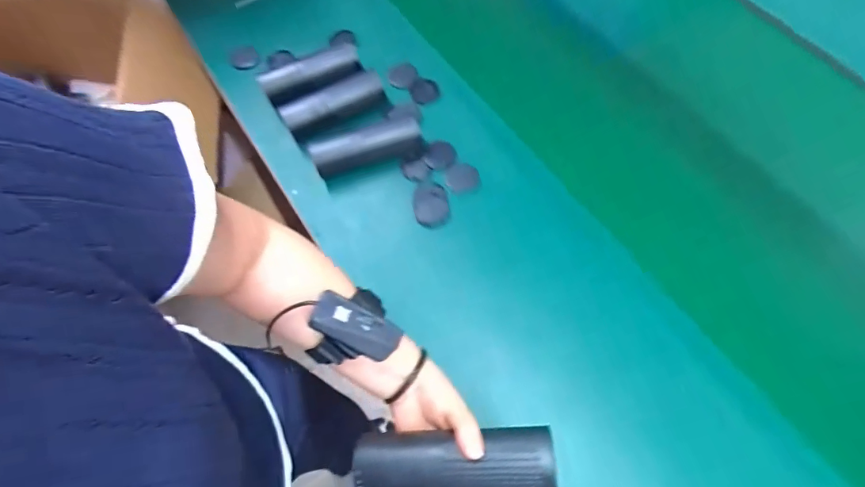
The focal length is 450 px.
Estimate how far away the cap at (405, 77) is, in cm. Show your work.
Endpoints: (388, 75), (418, 75)
True span ~ 5.2 cm
Apparent span = 418 - 388 = 30 px
Distance from the camera = focal length * true span / apparent span = 450 * 5.2 / 30 = 78.0 cm
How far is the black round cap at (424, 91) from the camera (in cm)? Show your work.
Endpoints: (409, 92), (440, 92)
True span ~ 5.1 cm
Apparent span = 440 - 409 = 31 px
Distance from the camera = focal length * true span / apparent span = 450 * 5.1 / 31 = 74.0 cm
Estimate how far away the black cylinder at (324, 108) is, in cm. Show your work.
Endpoints: (284, 124), (381, 82)
True span ~ 16.9 cm
Apparent span = sqrt((381 - 284)**2 + (124 - 82)**2) = 106 px
Distance from the camera = focal length * true span / apparent span = 450 * 16.9 / 106 = 71.7 cm
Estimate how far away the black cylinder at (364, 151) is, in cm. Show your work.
Endpoints: (312, 162), (421, 131)
True span ~ 17.2 cm
Apparent span = sqrt((421 - 312)**2 + (162 - 131)**2) = 113 px
Distance from the camera = focal length * true span / apparent span = 450 * 17.2 / 113 = 68.5 cm
